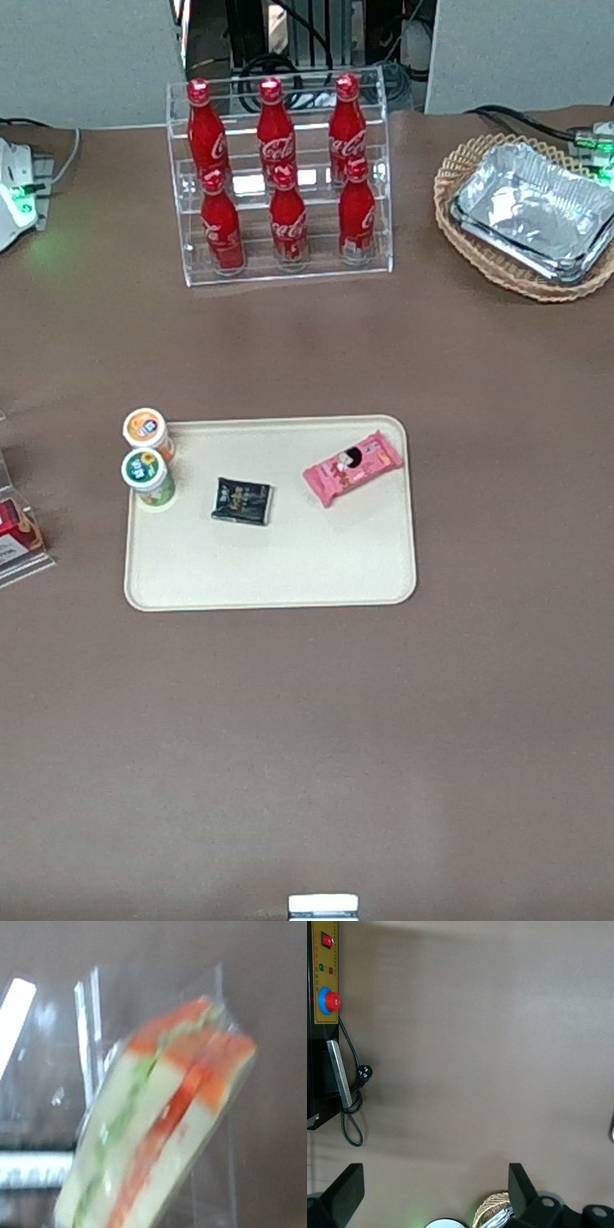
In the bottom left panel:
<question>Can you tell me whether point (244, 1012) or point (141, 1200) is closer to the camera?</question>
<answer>Point (141, 1200).</answer>
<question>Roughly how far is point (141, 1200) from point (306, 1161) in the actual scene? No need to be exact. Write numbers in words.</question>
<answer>Twenty-six centimetres.</answer>
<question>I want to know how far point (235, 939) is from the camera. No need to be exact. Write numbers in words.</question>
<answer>Forty-eight centimetres.</answer>
